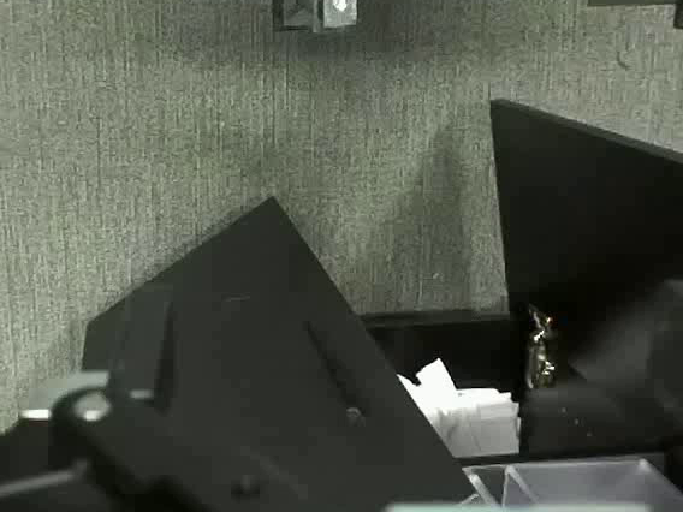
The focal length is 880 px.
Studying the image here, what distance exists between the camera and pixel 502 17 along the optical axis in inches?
50.40

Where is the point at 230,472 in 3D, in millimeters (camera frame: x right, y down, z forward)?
(-12, 24, 98)

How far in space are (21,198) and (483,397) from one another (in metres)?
0.698

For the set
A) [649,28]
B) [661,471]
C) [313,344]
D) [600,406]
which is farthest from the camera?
[649,28]

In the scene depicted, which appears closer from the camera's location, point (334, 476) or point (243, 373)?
point (334, 476)

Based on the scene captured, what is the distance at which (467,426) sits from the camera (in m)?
1.203

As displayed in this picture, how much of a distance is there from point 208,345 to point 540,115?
1.622 feet

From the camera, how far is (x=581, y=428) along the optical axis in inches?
42.54

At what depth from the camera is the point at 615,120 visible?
1.356 m

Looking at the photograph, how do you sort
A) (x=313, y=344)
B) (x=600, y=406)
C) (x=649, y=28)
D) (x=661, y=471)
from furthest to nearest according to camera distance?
1. (x=649, y=28)
2. (x=600, y=406)
3. (x=661, y=471)
4. (x=313, y=344)

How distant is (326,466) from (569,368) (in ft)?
1.962

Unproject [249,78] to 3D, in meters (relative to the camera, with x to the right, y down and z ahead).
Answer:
(-0.130, -0.250, 1.228)

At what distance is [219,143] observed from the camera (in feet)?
4.078

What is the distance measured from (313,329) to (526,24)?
0.706 metres

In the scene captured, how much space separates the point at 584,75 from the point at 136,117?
2.158ft

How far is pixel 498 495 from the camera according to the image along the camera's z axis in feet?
2.906

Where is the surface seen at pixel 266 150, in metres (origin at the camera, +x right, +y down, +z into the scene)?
(-0.109, -0.152, 1.261)

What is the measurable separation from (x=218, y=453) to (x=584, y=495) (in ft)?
2.811

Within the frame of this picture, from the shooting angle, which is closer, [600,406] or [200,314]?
[200,314]

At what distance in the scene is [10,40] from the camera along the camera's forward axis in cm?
114.3

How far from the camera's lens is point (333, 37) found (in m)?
1.238

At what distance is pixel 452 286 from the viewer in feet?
4.499

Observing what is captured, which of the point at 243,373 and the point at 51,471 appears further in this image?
the point at 243,373
